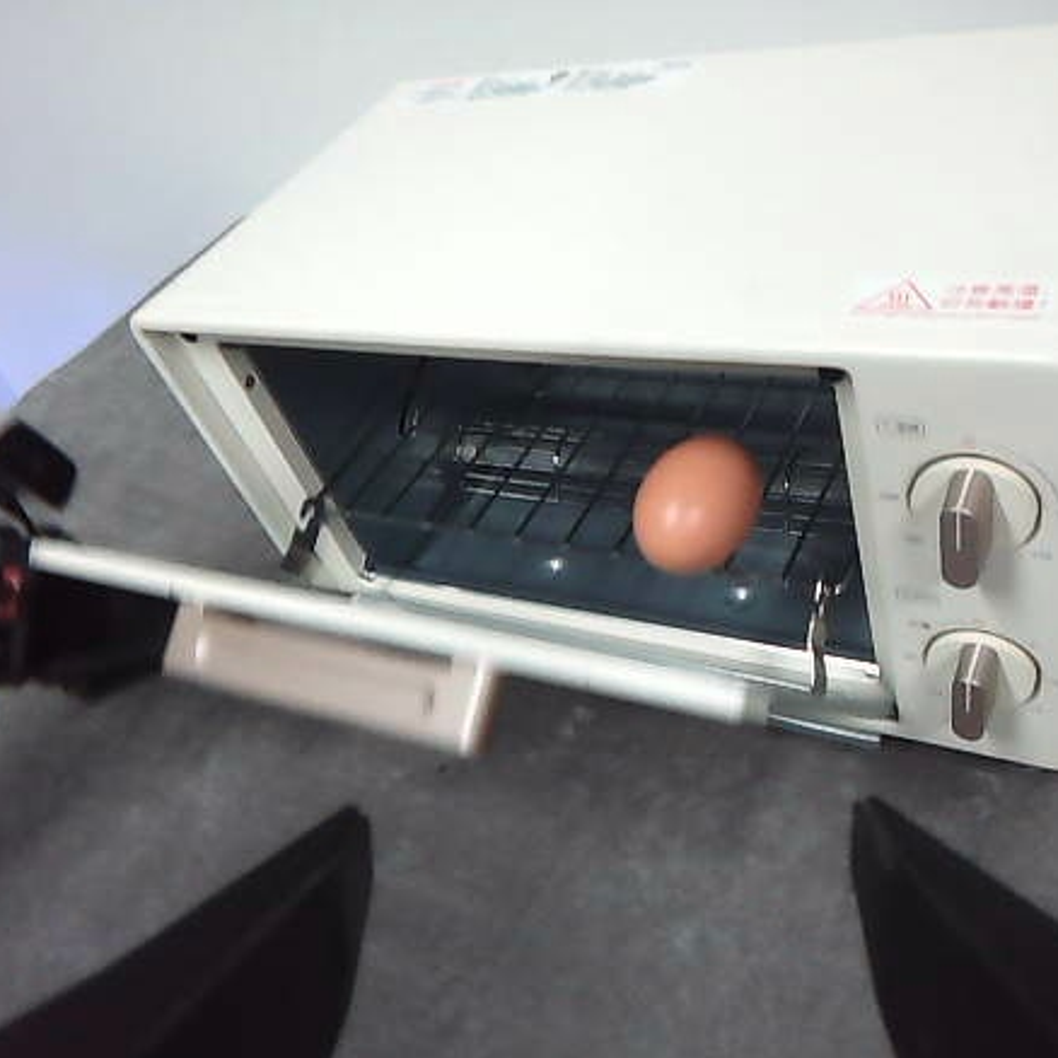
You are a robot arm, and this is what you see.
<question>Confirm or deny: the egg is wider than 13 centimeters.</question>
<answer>no</answer>
